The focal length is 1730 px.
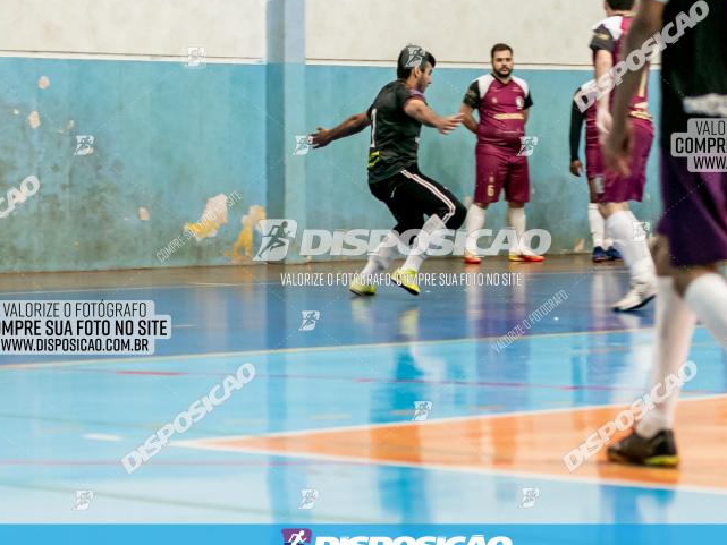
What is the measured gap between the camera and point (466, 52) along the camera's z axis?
21.1 m

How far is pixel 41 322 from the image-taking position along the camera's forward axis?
38.9 ft

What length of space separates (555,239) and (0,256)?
24.5ft

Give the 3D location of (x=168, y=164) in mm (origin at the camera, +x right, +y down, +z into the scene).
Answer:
(-2116, -1170, 18893)

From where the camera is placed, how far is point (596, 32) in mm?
12313

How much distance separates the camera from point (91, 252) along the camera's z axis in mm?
18342

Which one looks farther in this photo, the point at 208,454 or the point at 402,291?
the point at 402,291

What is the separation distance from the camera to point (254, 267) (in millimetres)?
18981

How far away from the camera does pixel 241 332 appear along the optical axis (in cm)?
1146

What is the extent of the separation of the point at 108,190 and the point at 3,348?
8.13 m

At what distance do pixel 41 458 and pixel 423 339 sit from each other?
4.73 m

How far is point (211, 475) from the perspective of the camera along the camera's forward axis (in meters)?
5.83

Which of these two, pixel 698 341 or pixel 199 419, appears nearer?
pixel 199 419

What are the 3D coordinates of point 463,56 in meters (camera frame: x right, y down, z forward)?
(1.21, -2.64, 21.07)

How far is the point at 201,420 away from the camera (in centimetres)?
721

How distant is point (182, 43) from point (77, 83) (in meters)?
1.35

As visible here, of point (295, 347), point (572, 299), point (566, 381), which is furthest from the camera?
point (572, 299)

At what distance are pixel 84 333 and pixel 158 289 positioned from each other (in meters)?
4.40

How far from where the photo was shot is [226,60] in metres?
19.3

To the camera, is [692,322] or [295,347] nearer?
[692,322]

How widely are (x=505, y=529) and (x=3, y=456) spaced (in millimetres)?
2289

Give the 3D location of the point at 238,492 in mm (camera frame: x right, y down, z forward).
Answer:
(-394, 695, 5495)

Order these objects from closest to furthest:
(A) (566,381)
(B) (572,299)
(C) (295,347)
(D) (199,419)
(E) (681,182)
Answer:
1. (E) (681,182)
2. (D) (199,419)
3. (A) (566,381)
4. (C) (295,347)
5. (B) (572,299)
